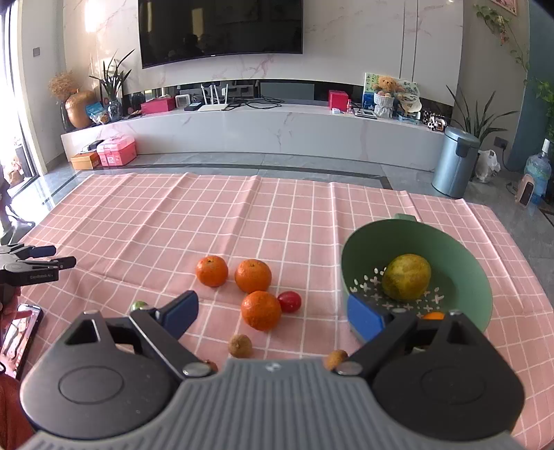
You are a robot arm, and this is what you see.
[request] For this image, is the red tomato seen at (289, 301) less than 0.2 m away from the camera?
[reply] Nope.
[request] From the camera, how far is the green bowl seen at (461, 263)? (Unit: m) Use a full sentence.
[reply] The picture puts the green bowl seen at (461, 263) at a depth of 0.274 m.
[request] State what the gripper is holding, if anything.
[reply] The gripper doesn't appear to be holding anything.
[request] how far is it the red tomato seen at (289, 301) to the green bowl seen at (461, 263)
(Unit: m) Use a full sentence.
[reply] A string stretched from the red tomato seen at (289, 301) to the green bowl seen at (461, 263) would measure 0.231 m.
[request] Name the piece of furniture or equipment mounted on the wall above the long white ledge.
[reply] A large dark TV screen.
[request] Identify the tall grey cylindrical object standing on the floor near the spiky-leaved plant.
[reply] It looks like a trash bin.
